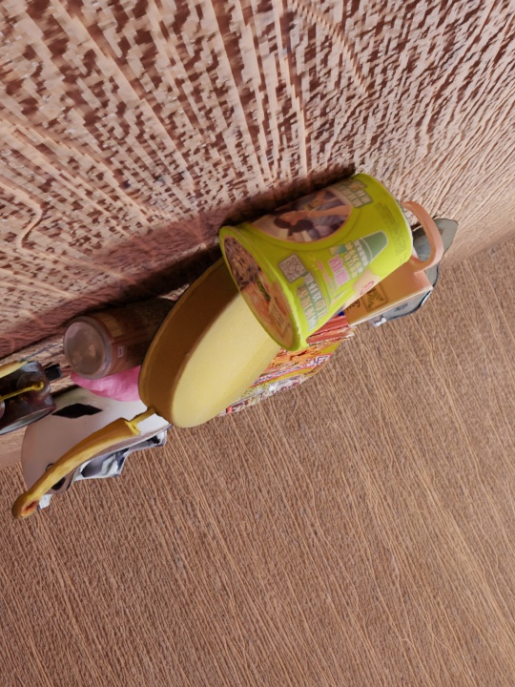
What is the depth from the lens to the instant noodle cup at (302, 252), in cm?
68.1
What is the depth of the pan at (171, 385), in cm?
81.5
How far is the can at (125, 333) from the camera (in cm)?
80.8
